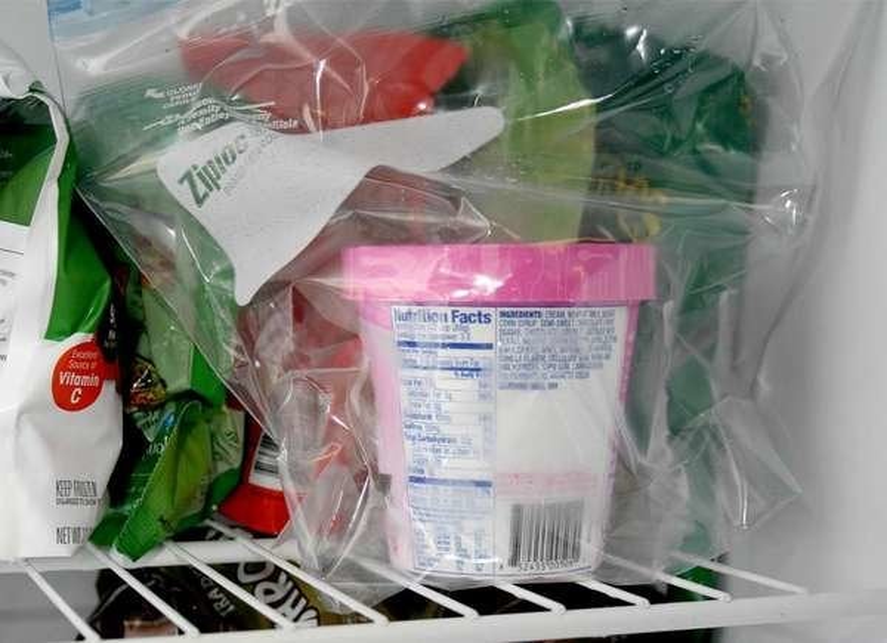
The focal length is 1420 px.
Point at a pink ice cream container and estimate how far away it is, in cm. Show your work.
Location: (500, 398)
Endpoints: (488, 578), (509, 244)
Apparent size = √((509 − 488)² + (578 − 244)²) = 335 px
True size ≈ 10.6 cm
Distance from the camera = focal length × true size / apparent size = 1420 × 10.6 / 335 = 44.9 cm
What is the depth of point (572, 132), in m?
0.478
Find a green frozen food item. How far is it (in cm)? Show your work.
Location: (676, 209)
Endpoints: (654, 36), (707, 546)
Apparent size = √((707 − 654)² + (546 − 36)²) = 513 px
True size ≈ 17.9 cm
Distance from the camera = focal length × true size / apparent size = 1420 × 17.9 / 513 = 49.5 cm
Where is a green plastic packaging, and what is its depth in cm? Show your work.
Location: (166, 430)
Endpoints: (130, 268), (169, 537)
Apparent size = √((169 − 130)² + (537 − 268)²) = 272 px
True size ≈ 10.0 cm
Distance from the camera = focal length × true size / apparent size = 1420 × 10.0 / 272 = 52.2 cm
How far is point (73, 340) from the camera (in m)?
0.482
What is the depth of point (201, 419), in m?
0.528
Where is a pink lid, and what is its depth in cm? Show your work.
Location: (503, 274)
Endpoints: (346, 274), (654, 274)
Apparent size = 654 − 346 = 308 px
True size ≈ 9.5 cm
Distance from the camera = focal length × true size / apparent size = 1420 × 9.5 / 308 = 43.8 cm
